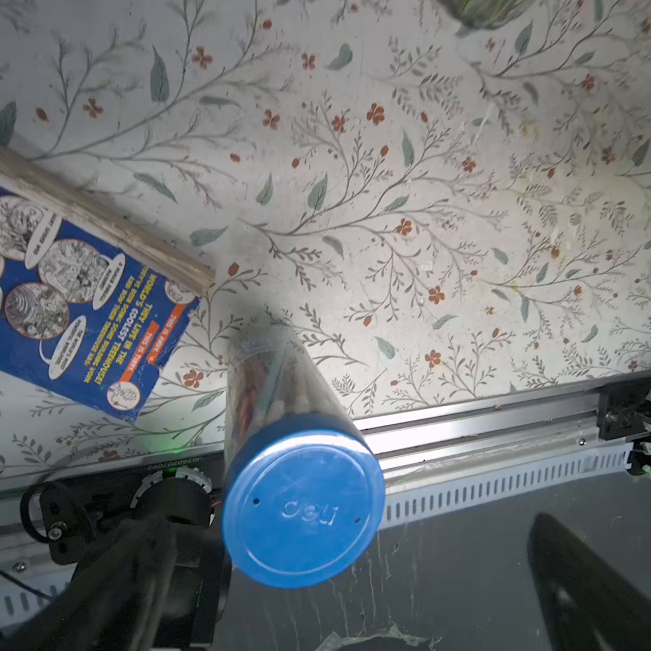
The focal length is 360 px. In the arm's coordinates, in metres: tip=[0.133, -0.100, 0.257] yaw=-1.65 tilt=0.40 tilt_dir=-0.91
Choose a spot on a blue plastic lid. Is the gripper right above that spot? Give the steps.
Blue plastic lid: at (303, 508)
Spot straight below the gripper: (313, 447)
Error right in the image ~ -0.004 m
Error up in the image ~ -0.022 m
Image right, in the arm's axes = (cos(yaw), sin(yaw)) = (cos(-1.65), sin(-1.65)) = (-0.079, -0.997)
Image up, in the arm's axes = (-sin(yaw), cos(yaw)) = (0.997, -0.079)
Move = error right * image right + error up * image up = -0.004 * (-0.079, -0.997) + (-0.022) * (0.997, -0.079) = (-0.022, 0.006) m
New position = tip + move = (0.133, -0.100) + (-0.022, 0.006) = (0.111, -0.094) m
Length of the move = sqrt((-0.022)**2 + 0.006**2) = 0.023 m
Lined up (within 0.02 m)? 0.023 >= 0.02, so no
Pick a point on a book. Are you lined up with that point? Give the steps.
Book: at (13, 271)
Spot straight below the gripper: (313, 447)
Error right in the image ~ -0.165 m
Error up in the image ~ 0.054 m
Image right, in the arm's axes = (cos(yaw), sin(yaw)) = (cos(-1.65), sin(-1.65)) = (-0.079, -0.997)
Image up, in the arm's axes = (-sin(yaw), cos(yaw)) = (0.997, -0.079)
Move = error right * image right + error up * image up = -0.165 * (-0.079, -0.997) + 0.054 * (0.997, -0.079) = (0.067, 0.160) m
New position = tip + move = (0.133, -0.100) + (0.067, 0.160) = (0.200, 0.060) m
Length of the move = sqrt(0.067**2 + 0.160**2) = 0.173 m
Lined up (within 0.02 m)? 0.173 >= 0.02, so no
